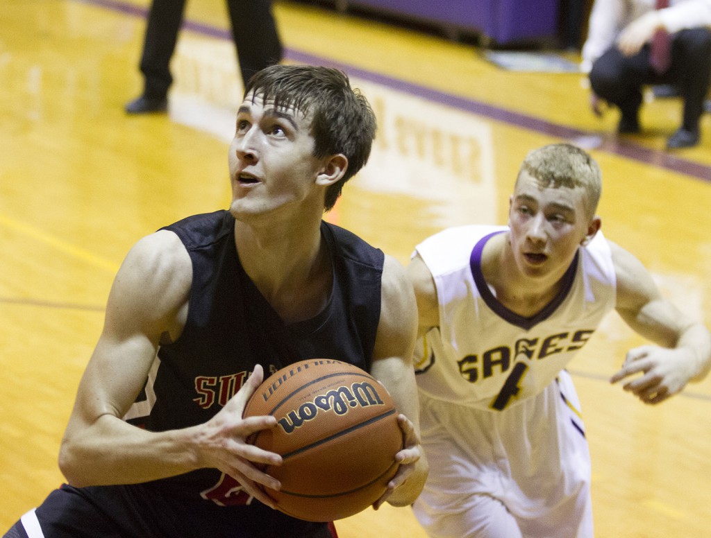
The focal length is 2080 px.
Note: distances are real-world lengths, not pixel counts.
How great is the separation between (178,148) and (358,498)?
10.2m

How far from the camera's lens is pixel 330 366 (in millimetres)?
4738

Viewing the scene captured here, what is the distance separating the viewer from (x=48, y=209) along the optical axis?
12.2 metres

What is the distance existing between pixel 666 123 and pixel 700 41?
6.17 feet

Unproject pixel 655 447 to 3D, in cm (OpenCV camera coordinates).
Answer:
(120, 72, 837)

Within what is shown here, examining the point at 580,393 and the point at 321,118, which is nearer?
the point at 321,118

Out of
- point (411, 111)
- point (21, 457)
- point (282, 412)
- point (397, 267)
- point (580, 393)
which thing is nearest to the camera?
point (282, 412)

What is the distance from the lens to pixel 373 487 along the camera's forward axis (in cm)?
463

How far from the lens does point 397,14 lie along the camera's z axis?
2353cm

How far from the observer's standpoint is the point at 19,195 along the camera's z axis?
12586mm

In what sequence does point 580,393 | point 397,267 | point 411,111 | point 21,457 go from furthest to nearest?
point 411,111 → point 580,393 → point 21,457 → point 397,267

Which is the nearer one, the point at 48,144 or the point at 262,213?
the point at 262,213

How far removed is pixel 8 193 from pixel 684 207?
14.5ft

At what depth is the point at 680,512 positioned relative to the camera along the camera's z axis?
24.9 ft

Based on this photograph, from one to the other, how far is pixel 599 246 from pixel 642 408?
8.76ft

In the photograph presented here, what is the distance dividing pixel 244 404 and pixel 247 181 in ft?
2.82

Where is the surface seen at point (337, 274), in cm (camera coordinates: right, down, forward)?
(-4, 1, 522)

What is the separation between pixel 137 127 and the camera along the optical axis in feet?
50.8

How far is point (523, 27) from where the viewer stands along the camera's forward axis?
21.6 meters

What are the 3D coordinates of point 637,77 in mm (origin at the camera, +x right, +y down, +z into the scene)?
(2222, -1506, 16406)

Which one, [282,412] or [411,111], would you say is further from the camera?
[411,111]

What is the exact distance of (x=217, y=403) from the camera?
5.11 meters

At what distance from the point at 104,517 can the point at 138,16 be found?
1773cm
